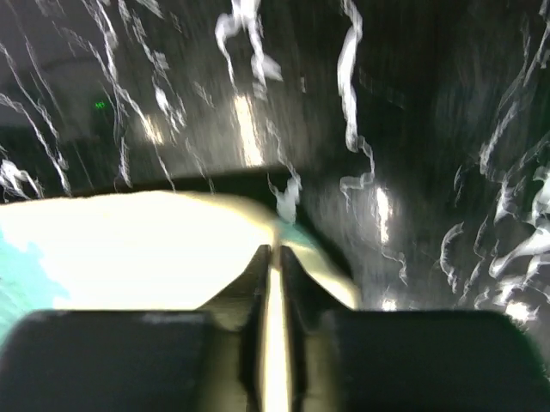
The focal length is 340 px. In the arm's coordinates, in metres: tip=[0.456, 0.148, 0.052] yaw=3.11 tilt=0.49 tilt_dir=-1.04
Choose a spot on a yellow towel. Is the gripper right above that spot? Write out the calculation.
Yellow towel: pixel (155, 249)
Spot straight below the gripper: (294, 213)
Offset right in the image ≈ -0.093 m
Offset up in the image ≈ -0.038 m
Image right, in the arm's axes = (cos(yaw), sin(yaw)) = (cos(3.11), sin(3.11)) = (-1.000, 0.032)
Image up, in the arm's axes = (-sin(yaw), cos(yaw)) = (-0.032, -1.000)
Move = offset right × image right + offset up × image up = -0.093 × (-1.000, 0.032) + (-0.038) × (-0.032, -1.000) = (0.094, 0.035) m
New position = tip + move = (0.456, 0.148) + (0.094, 0.035) = (0.550, 0.183) m
Distance to move = √(0.094² + 0.035²) = 0.100 m
Lined up (within 0.02 m)? 0.100 ≥ 0.02, so no
